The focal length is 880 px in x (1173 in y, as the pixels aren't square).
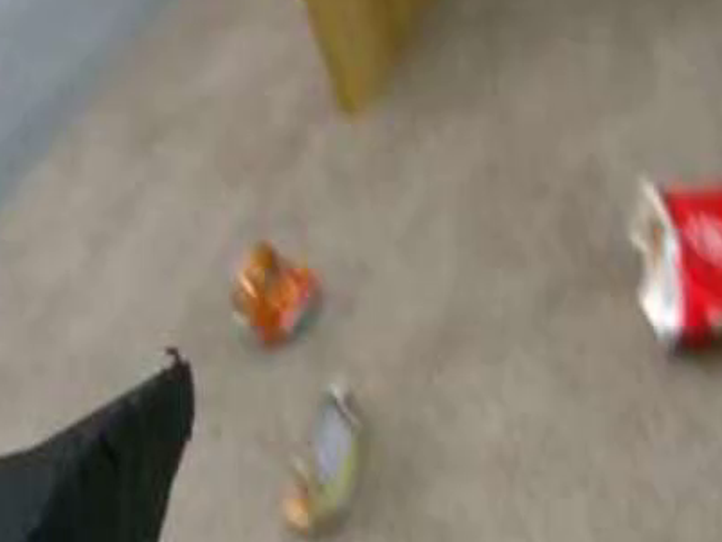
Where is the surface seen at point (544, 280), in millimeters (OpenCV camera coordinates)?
(148, 6, 678)

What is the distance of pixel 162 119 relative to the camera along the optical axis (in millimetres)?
1236

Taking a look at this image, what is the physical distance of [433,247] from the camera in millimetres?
772

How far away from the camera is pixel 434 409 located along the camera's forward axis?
0.636 metres

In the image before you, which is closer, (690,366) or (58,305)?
(690,366)

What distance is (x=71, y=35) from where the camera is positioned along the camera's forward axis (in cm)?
168.0

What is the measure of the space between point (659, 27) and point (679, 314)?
392mm

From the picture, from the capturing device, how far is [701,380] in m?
0.544

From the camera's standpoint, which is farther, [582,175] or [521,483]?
[582,175]

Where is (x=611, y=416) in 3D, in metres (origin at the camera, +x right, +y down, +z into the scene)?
(0.168, 0.073, 0.558)

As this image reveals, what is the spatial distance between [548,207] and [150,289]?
1.398 feet

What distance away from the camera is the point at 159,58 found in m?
1.413

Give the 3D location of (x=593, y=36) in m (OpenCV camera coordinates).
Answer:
(0.247, -0.184, 0.907)

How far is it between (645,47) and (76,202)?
28.27 inches

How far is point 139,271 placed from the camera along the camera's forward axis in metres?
0.974

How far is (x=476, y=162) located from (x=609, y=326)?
10.11 inches

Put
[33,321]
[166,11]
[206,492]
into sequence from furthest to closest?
[166,11]
[33,321]
[206,492]

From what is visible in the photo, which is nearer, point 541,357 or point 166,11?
point 541,357

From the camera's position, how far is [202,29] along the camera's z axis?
1.422m

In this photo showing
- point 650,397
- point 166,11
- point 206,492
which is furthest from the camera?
point 166,11

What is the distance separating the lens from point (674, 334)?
0.552m

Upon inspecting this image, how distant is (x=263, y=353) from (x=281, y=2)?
68.0 cm

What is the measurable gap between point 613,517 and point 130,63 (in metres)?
1.119
